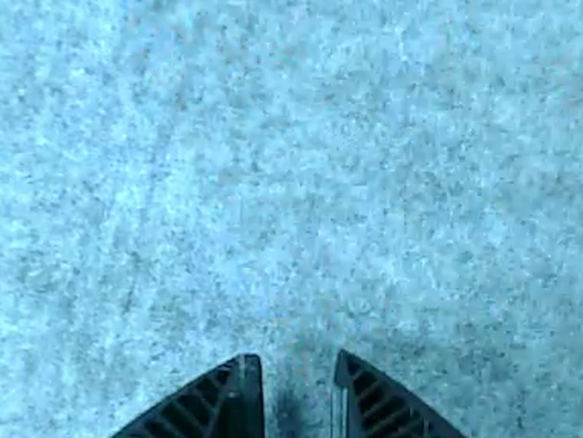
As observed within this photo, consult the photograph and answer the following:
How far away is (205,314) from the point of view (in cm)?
13.5

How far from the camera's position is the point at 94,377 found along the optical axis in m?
0.138

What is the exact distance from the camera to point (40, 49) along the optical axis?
0.148m

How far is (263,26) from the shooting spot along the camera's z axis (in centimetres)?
14.0

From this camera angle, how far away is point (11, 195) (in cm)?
14.5

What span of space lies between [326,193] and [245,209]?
1.6 cm

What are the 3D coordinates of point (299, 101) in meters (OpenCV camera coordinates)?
(0.001, -0.023, 0.137)

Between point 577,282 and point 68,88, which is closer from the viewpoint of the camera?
point 577,282

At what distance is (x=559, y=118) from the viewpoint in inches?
5.09

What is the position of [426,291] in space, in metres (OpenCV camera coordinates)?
(0.025, 0.014, 0.129)

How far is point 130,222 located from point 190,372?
0.032m

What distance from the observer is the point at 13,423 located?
140mm

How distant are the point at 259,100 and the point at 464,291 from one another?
0.177ft

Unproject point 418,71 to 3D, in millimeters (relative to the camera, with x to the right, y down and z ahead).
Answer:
(24, -28, 134)

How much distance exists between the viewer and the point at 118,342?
0.453 feet

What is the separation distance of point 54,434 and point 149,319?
0.031m

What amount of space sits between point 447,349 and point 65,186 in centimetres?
8.3

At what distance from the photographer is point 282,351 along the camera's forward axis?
0.434ft

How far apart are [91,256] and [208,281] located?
0.025m
